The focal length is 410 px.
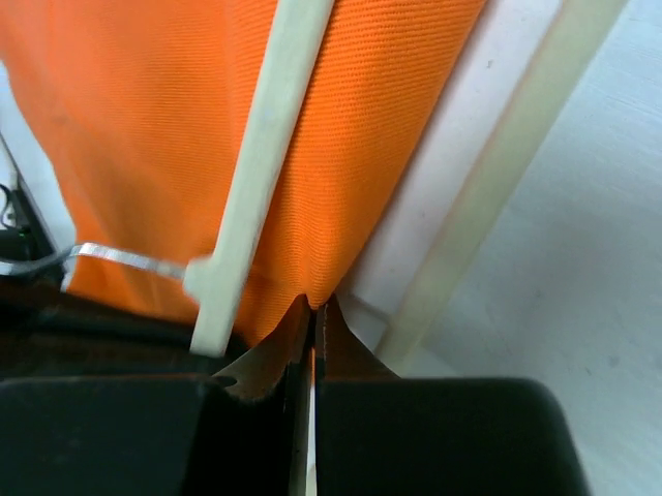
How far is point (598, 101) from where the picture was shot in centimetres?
9.1

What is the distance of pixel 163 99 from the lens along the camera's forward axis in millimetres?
165

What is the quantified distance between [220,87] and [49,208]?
377mm

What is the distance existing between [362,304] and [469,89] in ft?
0.25

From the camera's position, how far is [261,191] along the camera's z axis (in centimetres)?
11.4

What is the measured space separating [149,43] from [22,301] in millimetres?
108

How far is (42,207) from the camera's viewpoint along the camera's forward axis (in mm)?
443

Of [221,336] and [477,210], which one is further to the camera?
[221,336]

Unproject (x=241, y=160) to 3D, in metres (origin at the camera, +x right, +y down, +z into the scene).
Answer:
(-0.025, -0.025, 0.112)

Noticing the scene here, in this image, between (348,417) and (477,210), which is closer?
(348,417)

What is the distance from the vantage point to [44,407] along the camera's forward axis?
3.2 centimetres

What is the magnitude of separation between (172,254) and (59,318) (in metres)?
0.07

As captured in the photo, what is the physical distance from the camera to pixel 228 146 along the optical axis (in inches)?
5.95

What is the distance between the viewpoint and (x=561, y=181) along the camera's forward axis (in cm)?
9.8

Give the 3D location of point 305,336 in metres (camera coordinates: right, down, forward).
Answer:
(-0.007, 0.022, 0.106)

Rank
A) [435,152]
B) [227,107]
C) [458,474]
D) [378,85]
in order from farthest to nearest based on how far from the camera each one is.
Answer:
[227,107] → [435,152] → [378,85] → [458,474]

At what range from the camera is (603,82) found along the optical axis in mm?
90

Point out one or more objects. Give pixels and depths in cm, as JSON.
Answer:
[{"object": "trousers", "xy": [155, 124], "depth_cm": 17.3}]
